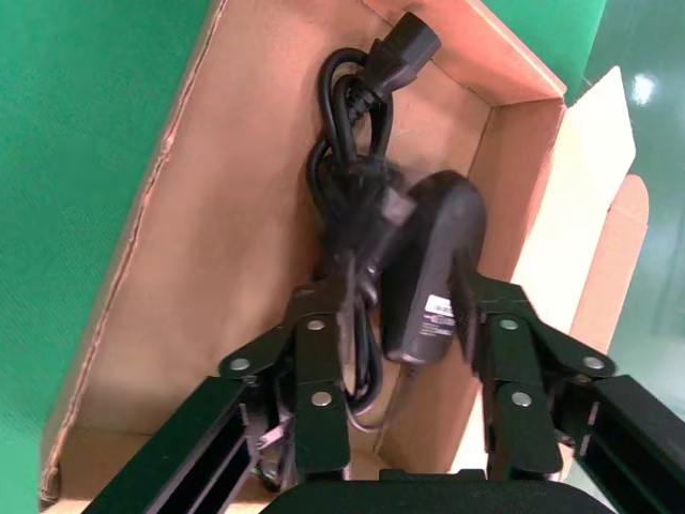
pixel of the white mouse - White mouse not visible
which farther the brown box at x=188, y=268 vs pixel x=310, y=394 - The brown box at x=188, y=268
